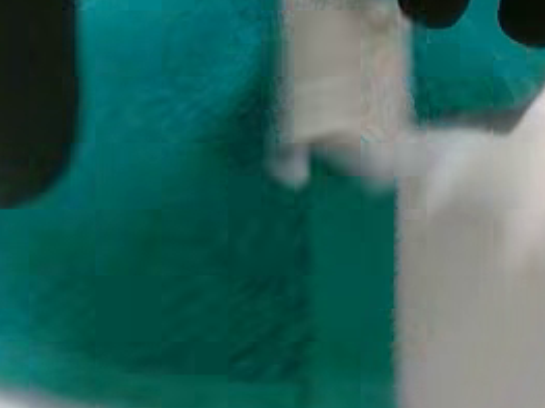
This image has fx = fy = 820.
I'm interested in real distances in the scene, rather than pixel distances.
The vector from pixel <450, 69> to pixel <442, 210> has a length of 65 millimetres.
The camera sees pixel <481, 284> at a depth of 188 millimetres.
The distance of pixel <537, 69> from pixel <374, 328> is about 151 millimetres.
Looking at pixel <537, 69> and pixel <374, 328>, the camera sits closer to pixel <374, 328>.
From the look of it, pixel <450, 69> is 251 millimetres from the camera.
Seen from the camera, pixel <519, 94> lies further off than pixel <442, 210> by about 56 millimetres.
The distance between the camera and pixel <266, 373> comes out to 151 millimetres.
